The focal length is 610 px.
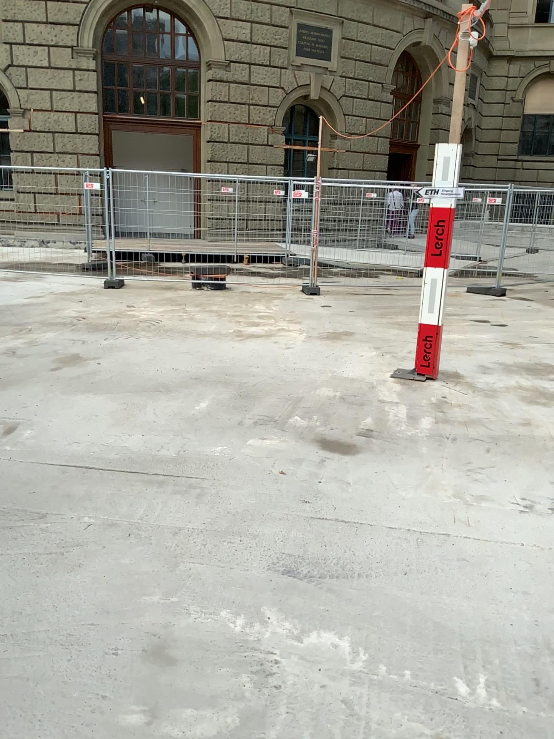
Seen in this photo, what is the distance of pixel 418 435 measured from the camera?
13.6ft

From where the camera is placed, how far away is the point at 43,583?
2381mm

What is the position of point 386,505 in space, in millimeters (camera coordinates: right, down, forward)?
(553, 703, 3135)

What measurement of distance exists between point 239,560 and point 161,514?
54 centimetres

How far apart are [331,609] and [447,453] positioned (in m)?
1.81

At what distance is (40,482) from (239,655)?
1644mm

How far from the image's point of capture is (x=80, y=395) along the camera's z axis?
4570mm

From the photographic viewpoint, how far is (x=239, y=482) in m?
3.33

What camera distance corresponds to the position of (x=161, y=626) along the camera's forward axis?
217 centimetres

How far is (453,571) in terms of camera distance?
257 centimetres

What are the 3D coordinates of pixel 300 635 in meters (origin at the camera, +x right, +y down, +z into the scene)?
(0.08, 0.94, 2.16)

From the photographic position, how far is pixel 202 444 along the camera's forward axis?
380cm

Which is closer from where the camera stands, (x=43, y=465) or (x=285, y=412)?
(x=43, y=465)

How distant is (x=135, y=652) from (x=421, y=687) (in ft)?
3.06

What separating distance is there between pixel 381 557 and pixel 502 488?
1081 millimetres

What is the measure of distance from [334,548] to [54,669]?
123 centimetres

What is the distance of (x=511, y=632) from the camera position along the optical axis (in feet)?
7.32

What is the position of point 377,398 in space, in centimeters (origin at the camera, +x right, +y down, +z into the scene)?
(80, 25, 490)

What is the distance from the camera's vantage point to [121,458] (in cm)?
353
